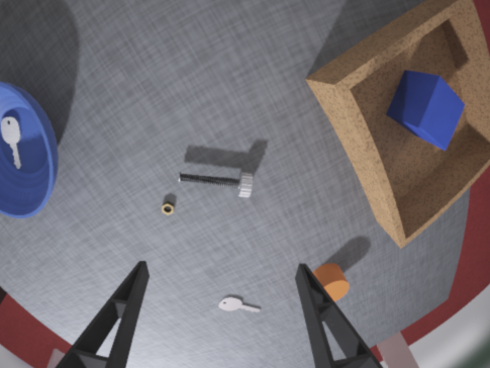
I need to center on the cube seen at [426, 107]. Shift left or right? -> right
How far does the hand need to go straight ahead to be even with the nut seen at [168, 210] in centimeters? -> 8.5
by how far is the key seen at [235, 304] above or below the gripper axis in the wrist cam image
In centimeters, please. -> down 15.0
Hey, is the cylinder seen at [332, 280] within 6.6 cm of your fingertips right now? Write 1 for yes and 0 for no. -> 0
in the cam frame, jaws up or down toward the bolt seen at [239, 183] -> up
